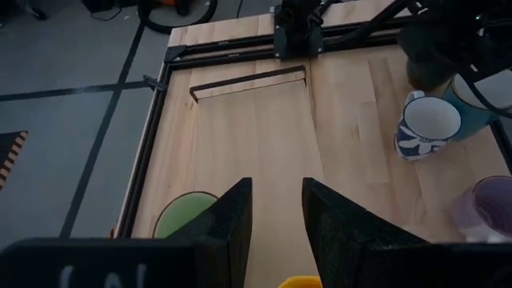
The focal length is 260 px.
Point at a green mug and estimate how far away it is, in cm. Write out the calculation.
Position in the image: (186, 207)
Edges: (154, 228), (207, 192)
Size in pixels = sqrt((207 - 154)^2 + (228 - 192)^2) = 64 px
Actual size ≈ 6.7 cm
Depth = focal length * actual size / size in pixels = 260 * 6.7 / 64 = 27.2 cm
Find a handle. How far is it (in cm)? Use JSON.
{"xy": [417, 94], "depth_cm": 45.2}
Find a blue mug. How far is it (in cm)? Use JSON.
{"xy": [493, 86], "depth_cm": 40.9}
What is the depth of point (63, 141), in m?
1.83
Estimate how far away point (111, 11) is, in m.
2.55
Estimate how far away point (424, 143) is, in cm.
42.1
